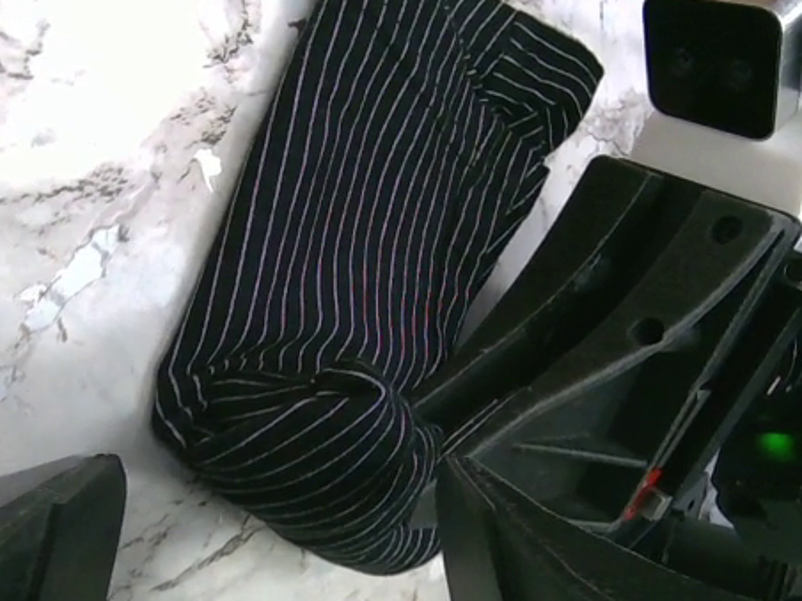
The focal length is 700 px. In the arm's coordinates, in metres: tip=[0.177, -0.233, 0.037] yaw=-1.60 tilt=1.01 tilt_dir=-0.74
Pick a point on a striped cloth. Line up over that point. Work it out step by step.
Striped cloth: at (394, 169)
Going straight down, the gripper lands at: (225, 459)
Error right in the image: about 0.070 m
Error up in the image: about 0.072 m
Image right, in the arm's axes = (cos(yaw), sin(yaw)) = (cos(-1.60), sin(-1.60)) = (-0.029, -1.000)
Image up, in the arm's axes = (-sin(yaw), cos(yaw)) = (1.000, -0.029)
Move = error right * image right + error up * image up = 0.070 * (-0.029, -1.000) + 0.072 * (1.000, -0.029) = (0.070, -0.072) m
Target = tip + move = (0.177, -0.233) + (0.070, -0.072) = (0.247, -0.305) m
Distance to move = sqrt(0.070^2 + (-0.072)^2) = 0.100 m
Lined up to begin with (within 0.02 m)? 0.100 >= 0.02, so no
